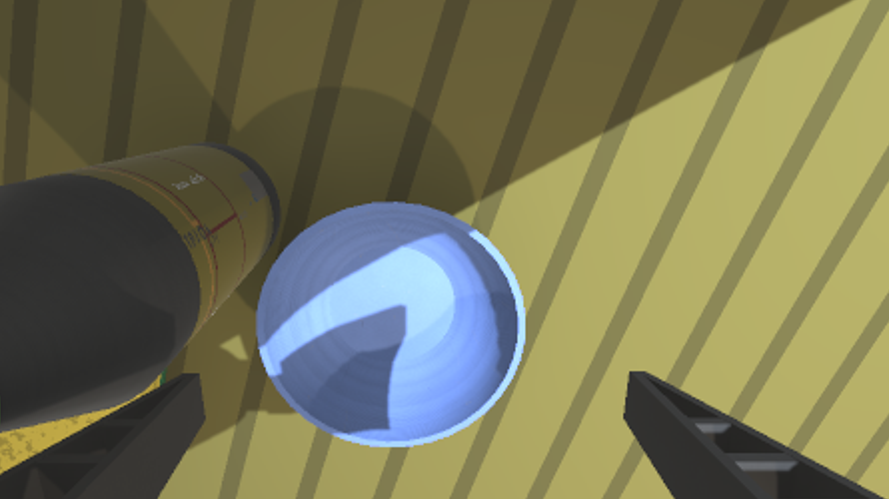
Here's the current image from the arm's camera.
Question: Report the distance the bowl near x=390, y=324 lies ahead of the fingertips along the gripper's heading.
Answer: 121 millimetres.

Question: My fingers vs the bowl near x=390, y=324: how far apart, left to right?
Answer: 10 millimetres left.

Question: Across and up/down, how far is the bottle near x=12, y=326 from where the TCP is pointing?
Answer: 72 millimetres left / 26 millimetres up.

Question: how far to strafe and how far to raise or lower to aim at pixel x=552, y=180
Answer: 62 millimetres right / 35 millimetres up.

